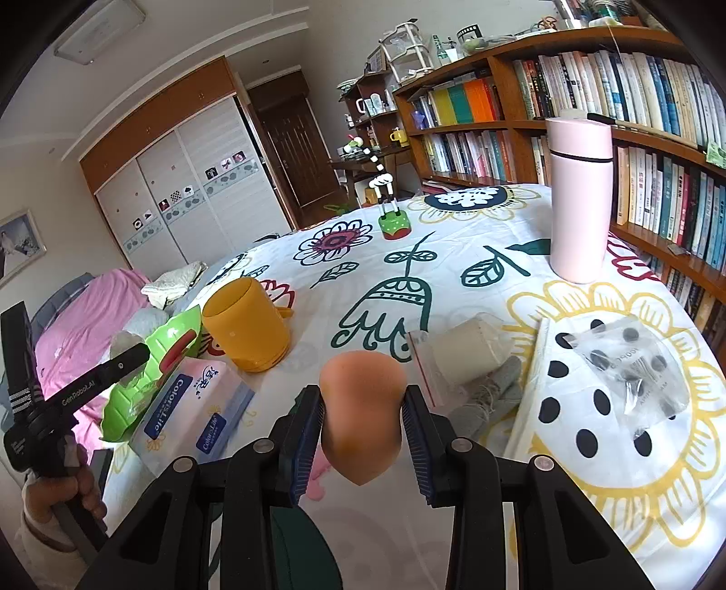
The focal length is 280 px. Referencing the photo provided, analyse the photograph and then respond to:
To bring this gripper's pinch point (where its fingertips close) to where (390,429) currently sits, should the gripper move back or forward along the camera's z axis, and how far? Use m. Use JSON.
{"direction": "back", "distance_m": 0.023}

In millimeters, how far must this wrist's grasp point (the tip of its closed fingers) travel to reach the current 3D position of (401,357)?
104

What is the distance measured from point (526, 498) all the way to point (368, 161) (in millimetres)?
1604

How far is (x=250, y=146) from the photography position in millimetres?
2602

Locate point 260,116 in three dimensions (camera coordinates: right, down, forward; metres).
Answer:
(-1.838, -3.559, 3.698)

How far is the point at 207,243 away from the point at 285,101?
3.035 meters

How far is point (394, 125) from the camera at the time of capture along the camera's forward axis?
167.6 cm

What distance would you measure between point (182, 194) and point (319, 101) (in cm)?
245.3

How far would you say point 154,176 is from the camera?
234.7 cm

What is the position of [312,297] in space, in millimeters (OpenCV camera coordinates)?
(-66, -28, 346)

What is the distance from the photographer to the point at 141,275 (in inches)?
74.86

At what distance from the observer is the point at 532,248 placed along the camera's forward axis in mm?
283

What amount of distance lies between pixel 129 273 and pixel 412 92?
248.7 cm

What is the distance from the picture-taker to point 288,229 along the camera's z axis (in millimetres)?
3253

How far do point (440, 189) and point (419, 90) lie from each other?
54.5 centimetres

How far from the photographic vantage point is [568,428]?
134 mm

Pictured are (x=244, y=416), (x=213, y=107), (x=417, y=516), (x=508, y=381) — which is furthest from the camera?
(x=213, y=107)

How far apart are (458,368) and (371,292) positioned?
168 millimetres

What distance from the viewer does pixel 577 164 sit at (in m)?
0.151

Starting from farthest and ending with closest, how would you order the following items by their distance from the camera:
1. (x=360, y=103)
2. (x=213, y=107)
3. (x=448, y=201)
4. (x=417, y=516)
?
(x=213, y=107) → (x=360, y=103) → (x=448, y=201) → (x=417, y=516)

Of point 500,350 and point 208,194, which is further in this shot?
point 208,194

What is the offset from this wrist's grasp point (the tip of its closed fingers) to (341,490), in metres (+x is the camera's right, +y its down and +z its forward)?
(-0.017, 0.075, 0.029)

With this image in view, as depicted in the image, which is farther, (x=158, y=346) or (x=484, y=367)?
(x=158, y=346)

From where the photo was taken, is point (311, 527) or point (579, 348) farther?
point (579, 348)

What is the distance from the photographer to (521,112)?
59.1cm

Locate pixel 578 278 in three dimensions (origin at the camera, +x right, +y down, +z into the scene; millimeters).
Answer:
(212, -41, 216)

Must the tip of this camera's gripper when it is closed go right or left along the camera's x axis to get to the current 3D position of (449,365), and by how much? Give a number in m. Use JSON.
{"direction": "right", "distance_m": 0.052}
